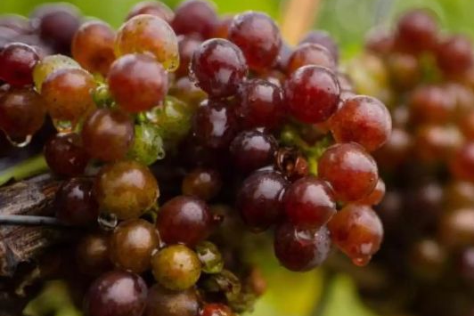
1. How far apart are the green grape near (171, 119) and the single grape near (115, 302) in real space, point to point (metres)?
Measured point to point, the green grape near (171, 119) and the single grape near (115, 302) are 0.05 metres apart.
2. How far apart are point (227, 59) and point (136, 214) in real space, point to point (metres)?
Measured point to point, point (227, 59) and point (136, 214) are 0.04 metres apart.
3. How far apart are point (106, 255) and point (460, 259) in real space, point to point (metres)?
Measured point to point, point (106, 255) and point (460, 259) are 0.14 metres apart.
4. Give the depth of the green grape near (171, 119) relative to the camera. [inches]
The distance between the lens and the green grape near (171, 119) is 12 inches.
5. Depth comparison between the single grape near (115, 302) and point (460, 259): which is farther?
Of the single grape near (115, 302) and point (460, 259), the more remote from the camera is point (460, 259).
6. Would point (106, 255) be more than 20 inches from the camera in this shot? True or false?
false
